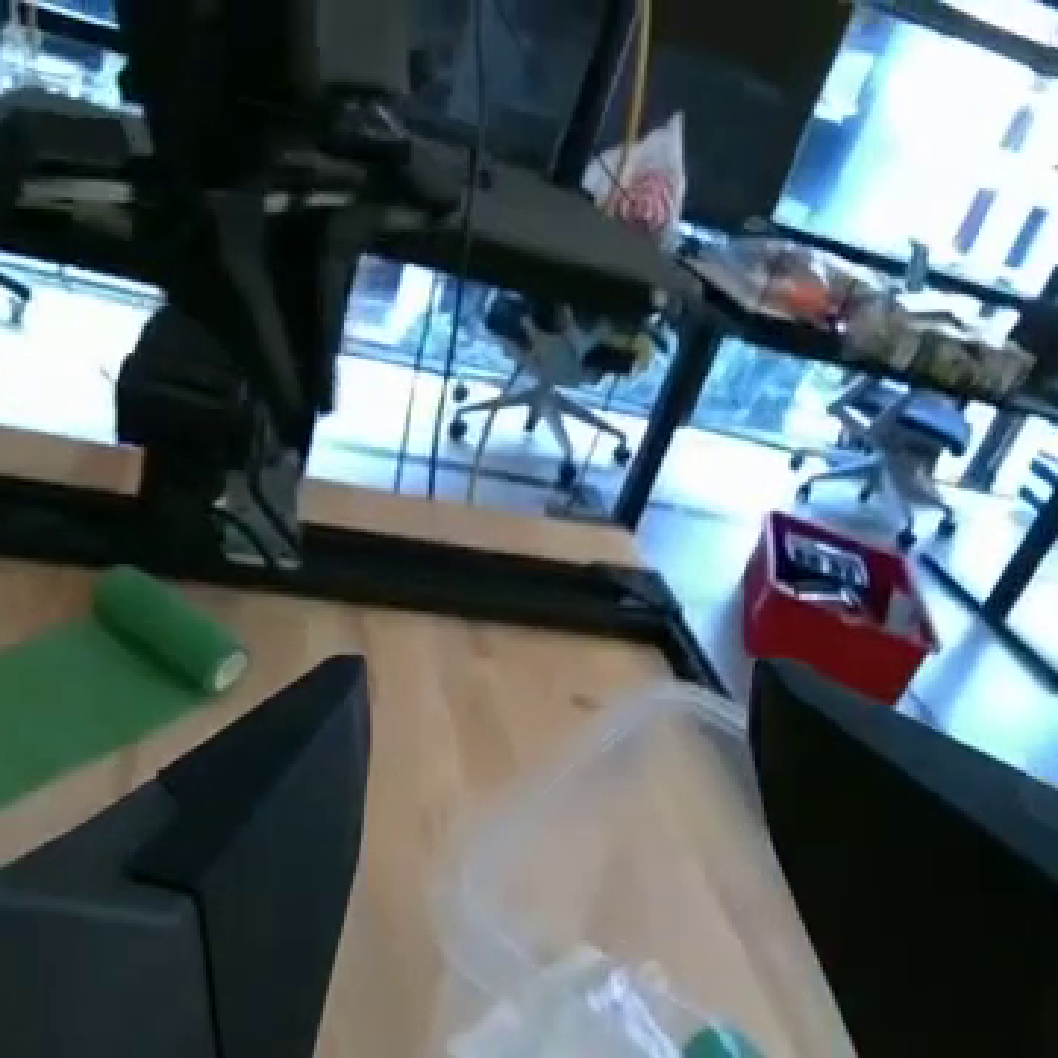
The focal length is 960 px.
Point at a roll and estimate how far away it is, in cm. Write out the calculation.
Position in the image: (157, 627)
Endpoints: (146, 660), (187, 603)
Apparent span = √((187 − 146)² + (660 − 603)²) = 70 px
Real span ≈ 4.0 cm
Depth = focal length × real span ÷ apparent span = 960 × 4.0 ÷ 70 = 54.9 cm
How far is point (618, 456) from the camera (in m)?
3.308
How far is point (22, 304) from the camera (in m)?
3.223
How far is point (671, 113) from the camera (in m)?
2.690
